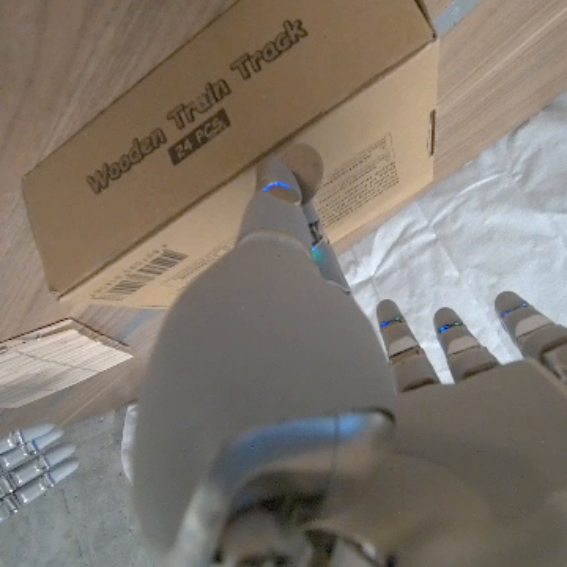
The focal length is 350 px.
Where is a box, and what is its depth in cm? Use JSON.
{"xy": [307, 71], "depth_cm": 14.4}
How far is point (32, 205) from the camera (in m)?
0.173
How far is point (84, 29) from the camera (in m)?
0.137
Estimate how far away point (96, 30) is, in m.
0.139
